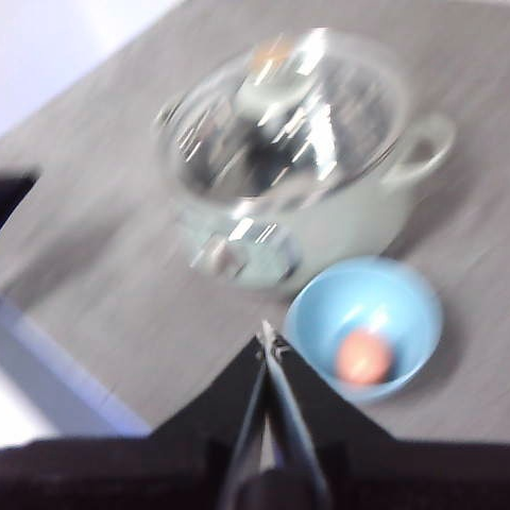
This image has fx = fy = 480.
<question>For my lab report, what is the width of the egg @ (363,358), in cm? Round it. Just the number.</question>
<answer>4</answer>
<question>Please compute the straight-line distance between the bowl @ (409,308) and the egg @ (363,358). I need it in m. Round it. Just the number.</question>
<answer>0.07</answer>
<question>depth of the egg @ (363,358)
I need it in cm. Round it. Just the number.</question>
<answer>39</answer>
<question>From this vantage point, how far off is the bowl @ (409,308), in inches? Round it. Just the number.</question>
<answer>17</answer>
